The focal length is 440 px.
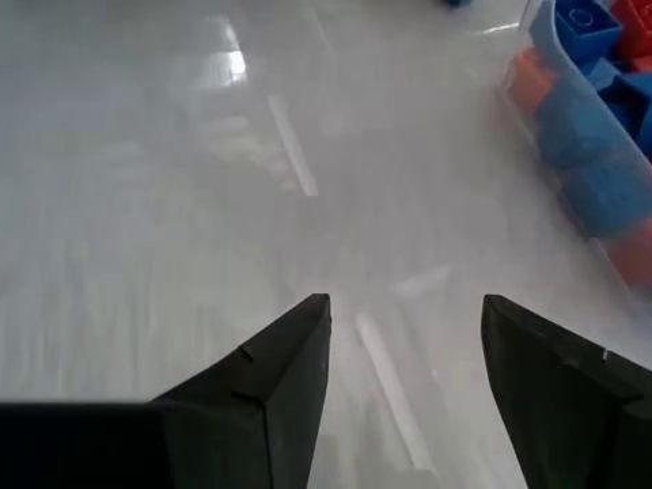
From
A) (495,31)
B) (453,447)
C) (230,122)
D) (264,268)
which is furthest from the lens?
(495,31)

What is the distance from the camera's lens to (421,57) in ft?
0.897

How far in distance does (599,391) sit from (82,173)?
0.228 metres

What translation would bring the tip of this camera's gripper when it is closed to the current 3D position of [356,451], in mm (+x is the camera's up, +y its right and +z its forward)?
(-62, -6, 63)

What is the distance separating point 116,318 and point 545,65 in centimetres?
23.4

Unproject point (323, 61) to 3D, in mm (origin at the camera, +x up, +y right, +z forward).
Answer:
(109, -1, 265)

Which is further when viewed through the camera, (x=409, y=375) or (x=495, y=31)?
(x=495, y=31)

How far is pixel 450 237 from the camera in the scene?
21.6cm

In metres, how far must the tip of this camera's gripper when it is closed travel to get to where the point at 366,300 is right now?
0.091

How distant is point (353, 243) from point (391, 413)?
7.8 centimetres

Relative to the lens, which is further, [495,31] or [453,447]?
[495,31]

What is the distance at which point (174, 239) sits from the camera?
20.6 centimetres

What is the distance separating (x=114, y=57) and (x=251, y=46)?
76 millimetres

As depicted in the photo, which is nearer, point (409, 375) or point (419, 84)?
point (409, 375)

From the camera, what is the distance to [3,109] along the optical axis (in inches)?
9.12

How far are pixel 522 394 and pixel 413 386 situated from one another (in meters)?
0.105

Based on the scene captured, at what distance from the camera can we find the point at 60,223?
206 millimetres

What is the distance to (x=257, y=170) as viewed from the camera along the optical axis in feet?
0.742

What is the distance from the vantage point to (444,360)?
0.189 meters

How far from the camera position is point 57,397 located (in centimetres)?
17.3

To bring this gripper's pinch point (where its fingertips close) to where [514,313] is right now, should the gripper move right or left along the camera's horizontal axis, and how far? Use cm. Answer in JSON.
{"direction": "right", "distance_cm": 2.1}

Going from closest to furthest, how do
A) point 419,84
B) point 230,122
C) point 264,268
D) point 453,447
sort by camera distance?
point 453,447, point 264,268, point 230,122, point 419,84

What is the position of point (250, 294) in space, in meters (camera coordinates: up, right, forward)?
(-0.022, -0.033, 0.197)

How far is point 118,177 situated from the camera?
0.718ft

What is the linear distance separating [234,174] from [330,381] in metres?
0.111

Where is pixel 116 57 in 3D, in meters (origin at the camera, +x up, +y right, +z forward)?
(0.104, -0.116, 0.253)

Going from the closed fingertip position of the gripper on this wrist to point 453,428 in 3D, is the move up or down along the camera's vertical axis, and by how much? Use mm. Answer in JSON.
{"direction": "down", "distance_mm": 57}
